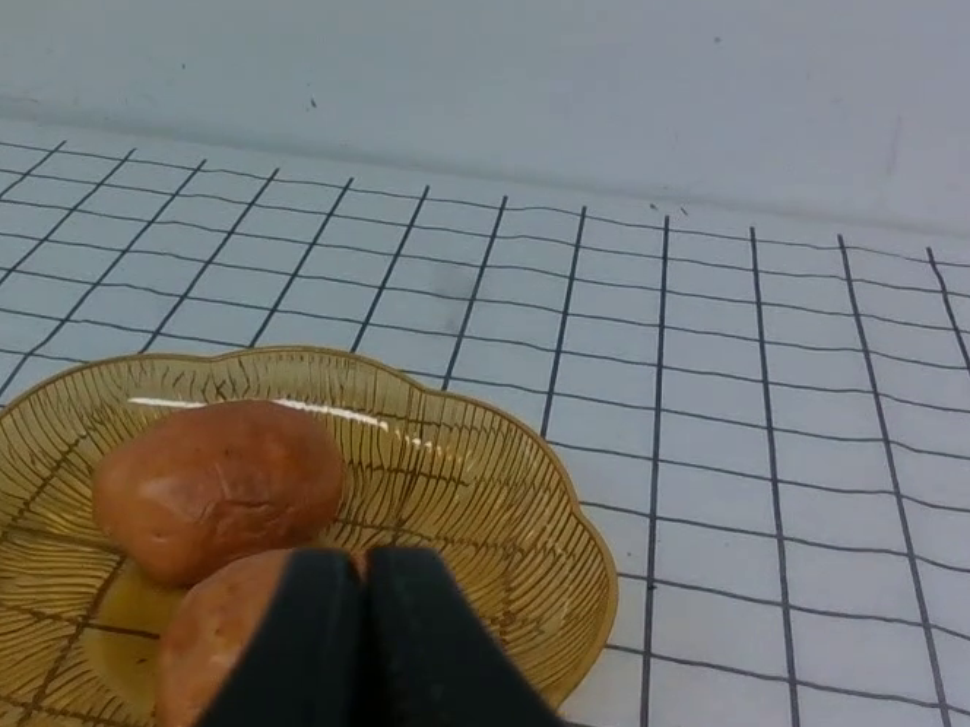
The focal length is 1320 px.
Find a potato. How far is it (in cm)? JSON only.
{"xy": [216, 488], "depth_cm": 46.2}
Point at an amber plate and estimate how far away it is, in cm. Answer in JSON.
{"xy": [9, 619], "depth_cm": 47.1}
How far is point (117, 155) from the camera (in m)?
0.873
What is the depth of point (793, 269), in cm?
73.7
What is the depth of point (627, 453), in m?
0.578
